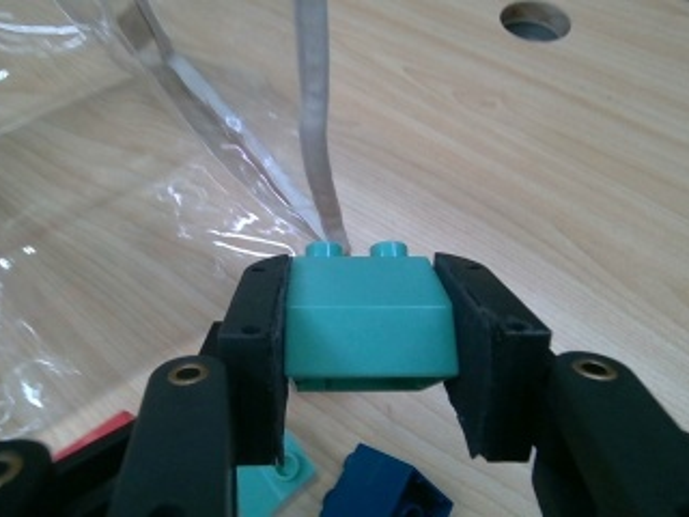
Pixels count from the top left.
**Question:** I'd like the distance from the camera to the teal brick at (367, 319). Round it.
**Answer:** Roughly 9 cm from the viewpoint.

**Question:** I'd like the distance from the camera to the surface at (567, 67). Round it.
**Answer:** Roughly 32 cm from the viewpoint.

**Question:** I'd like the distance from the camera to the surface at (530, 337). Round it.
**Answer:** Roughly 7 cm from the viewpoint.

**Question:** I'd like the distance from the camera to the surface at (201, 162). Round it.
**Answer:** Roughly 27 cm from the viewpoint.

